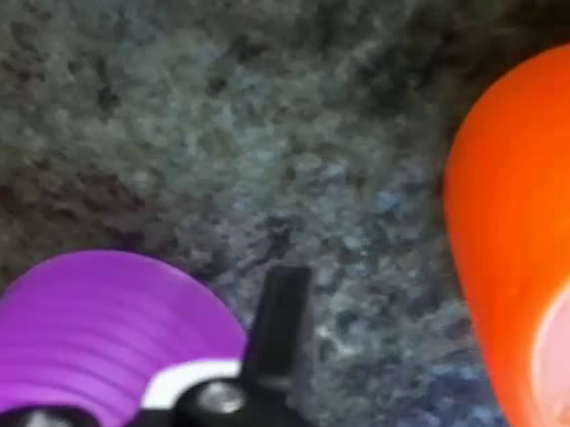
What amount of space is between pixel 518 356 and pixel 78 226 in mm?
132

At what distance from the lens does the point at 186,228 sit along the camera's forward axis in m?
0.25

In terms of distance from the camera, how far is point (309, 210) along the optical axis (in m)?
0.25

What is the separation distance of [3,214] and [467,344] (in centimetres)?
12.3

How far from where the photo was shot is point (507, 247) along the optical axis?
0.17 metres

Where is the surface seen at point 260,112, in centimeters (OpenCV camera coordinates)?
(-0.6, -2.4, 23.9)

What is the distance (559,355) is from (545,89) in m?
0.06

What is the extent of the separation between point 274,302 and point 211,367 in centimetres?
10.0

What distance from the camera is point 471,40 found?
22.4cm

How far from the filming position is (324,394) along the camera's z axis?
264 mm

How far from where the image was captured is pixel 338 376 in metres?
0.26

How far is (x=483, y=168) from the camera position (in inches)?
7.92

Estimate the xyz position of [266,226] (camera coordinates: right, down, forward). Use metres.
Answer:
(-0.004, 0.003, 0.249)

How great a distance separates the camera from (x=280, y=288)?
147 mm

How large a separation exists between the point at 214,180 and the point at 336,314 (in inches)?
1.84

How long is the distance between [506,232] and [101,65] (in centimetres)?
11.2

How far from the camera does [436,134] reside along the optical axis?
0.767ft

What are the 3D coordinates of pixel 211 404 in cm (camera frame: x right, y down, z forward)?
(-0.8, 2.2, 11.5)
